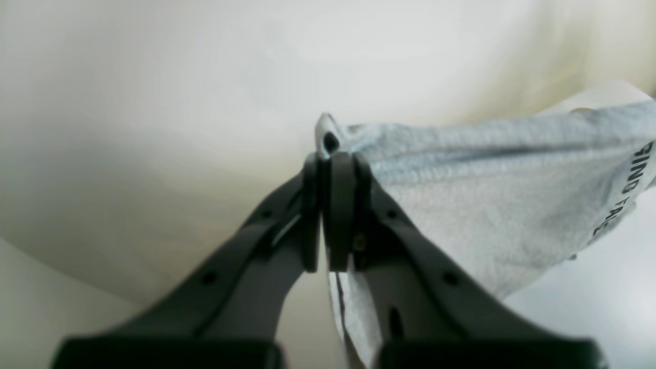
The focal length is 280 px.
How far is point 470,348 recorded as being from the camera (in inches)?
1.62

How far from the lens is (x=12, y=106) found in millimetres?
298

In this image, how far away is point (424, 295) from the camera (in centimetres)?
6.1

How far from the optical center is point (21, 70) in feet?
0.939

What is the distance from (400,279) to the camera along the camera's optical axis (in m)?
0.074

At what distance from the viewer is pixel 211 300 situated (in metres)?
0.057

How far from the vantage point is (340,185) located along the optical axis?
9.5 cm

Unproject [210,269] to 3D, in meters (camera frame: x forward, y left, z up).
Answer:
(0.066, 0.029, -0.019)

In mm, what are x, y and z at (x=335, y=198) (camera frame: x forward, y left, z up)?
(95, -1, -4)

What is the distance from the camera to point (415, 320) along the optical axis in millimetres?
66

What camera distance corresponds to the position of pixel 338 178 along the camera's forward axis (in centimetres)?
9.6

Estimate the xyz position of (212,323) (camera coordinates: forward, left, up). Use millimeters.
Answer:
(53, 23, -26)
